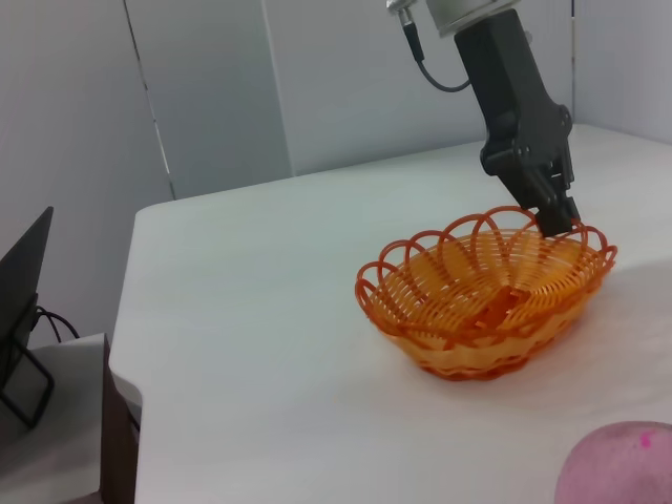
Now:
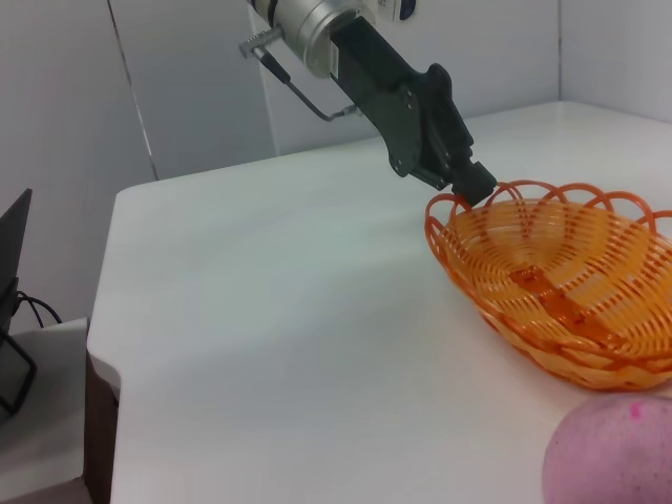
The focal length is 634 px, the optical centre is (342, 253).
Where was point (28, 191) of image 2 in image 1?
[50, 209]
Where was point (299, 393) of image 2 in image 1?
[316, 414]
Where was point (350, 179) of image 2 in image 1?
[365, 199]
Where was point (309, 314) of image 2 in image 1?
[325, 335]
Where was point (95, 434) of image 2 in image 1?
[111, 449]
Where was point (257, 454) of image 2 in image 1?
[275, 475]
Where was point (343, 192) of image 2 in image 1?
[358, 213]
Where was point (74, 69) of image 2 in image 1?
[95, 89]
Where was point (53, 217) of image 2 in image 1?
[72, 233]
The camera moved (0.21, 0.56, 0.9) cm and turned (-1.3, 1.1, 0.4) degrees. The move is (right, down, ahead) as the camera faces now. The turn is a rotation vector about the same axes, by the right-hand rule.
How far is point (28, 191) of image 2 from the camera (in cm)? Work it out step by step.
In image 1: (50, 209)
Lens distortion: small
Without the rotation = (50, 209) rotated by (1.3, -1.1, -0.4) degrees = (34, 196)
Parallax in x = 34 - 28 = 6 px, too small to triangulate
Depth ≈ 84.6 cm
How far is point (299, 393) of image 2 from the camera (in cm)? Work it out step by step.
In image 1: (316, 414)
Lens distortion: small
Without the rotation = (316, 414) rotated by (1.3, -1.1, -0.4) degrees = (305, 399)
Parallax in x = 305 - 299 = 6 px, too small to triangulate
Depth ≈ 32.9 cm
